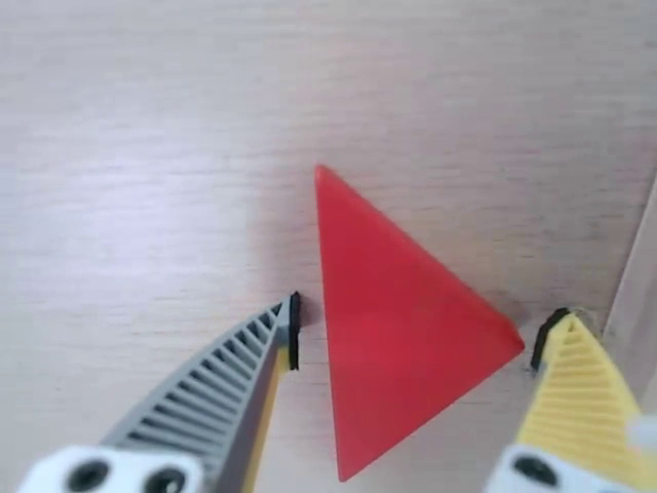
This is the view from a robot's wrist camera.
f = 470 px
Q1. From this vantage point, how far off is the flat red plastic triangle at 399,330, in m? Roughly is fine. Tell me briefly.
A1. Roughly 0.12 metres from the viewpoint.

Q2. From this vantage point, how far off is the spot at pixel 203,110, in m? Roughly is fine. Tell me briefly.
A2. Roughly 0.10 metres from the viewpoint.

Q3. From this vantage point, how far off is the spot at pixel 438,33, in m? Roughly is fine. Tell me briefly.
A3. Roughly 0.09 metres from the viewpoint.

Q4. From this vantage point, how far off is the spot at pixel 59,233, in m? Roughly is fine. Tell me briefly.
A4. Roughly 0.11 metres from the viewpoint.

Q5. From this vantage point, how far off is the spot at pixel 168,165, in m? Roughly is fine. Tell me briefly.
A5. Roughly 0.10 metres from the viewpoint.

Q6. From this vantage point, how far off is the spot at pixel 376,249, in m? Roughly is fine. Tell me briefly.
A6. Roughly 0.11 metres from the viewpoint.

Q7. Can you tell how far the spot at pixel 213,345 is from the camera, in m? Roughly is fine. Answer in a sentence.
A7. I'd say 0.10 metres.

